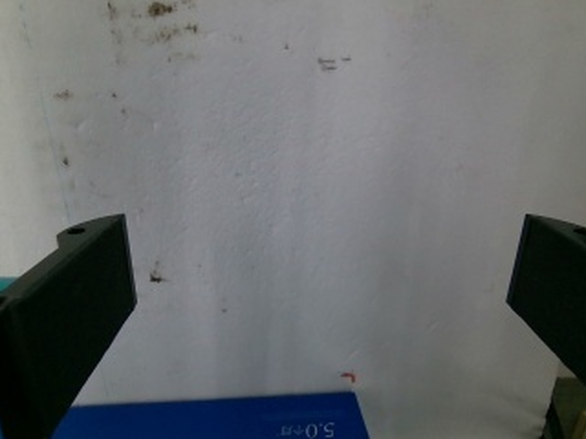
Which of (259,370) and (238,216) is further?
(259,370)

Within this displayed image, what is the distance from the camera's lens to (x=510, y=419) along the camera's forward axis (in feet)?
0.931

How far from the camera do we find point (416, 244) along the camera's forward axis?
0.230 metres

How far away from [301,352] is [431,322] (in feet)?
0.273

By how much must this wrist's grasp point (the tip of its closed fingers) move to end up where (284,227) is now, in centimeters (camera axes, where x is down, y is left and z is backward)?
(0.3, 1.2, -10.7)

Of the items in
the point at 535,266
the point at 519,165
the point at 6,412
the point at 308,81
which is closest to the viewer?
the point at 6,412

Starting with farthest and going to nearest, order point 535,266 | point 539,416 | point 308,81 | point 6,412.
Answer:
point 539,416, point 308,81, point 535,266, point 6,412

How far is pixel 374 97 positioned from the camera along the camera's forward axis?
0.201m

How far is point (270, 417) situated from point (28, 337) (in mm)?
208

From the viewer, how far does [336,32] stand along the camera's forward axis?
0.621ft

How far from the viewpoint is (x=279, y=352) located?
24.5cm

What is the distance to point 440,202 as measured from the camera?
0.223 meters

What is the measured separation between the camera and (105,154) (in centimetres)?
19.6

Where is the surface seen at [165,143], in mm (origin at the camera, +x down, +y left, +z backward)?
(-38, 64, -198)

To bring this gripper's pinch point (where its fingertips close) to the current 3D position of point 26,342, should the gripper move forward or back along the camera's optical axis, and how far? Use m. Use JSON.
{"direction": "back", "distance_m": 0.054}

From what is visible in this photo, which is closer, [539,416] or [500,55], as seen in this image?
[500,55]

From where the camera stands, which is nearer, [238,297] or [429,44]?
[429,44]

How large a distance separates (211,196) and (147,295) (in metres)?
0.069

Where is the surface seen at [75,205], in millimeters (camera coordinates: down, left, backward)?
(-7, 112, -203)

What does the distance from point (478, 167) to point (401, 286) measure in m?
0.080

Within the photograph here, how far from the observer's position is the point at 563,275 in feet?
0.270

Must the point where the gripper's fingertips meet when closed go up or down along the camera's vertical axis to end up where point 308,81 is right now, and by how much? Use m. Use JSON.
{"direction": "up", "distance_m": 0.070}

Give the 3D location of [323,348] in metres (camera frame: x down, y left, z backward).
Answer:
(0.080, -0.019, -0.247)

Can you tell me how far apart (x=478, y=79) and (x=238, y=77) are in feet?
0.399

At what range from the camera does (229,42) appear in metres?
0.186

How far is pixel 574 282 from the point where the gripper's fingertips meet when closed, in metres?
0.059

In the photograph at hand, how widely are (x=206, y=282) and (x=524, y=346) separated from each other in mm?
211
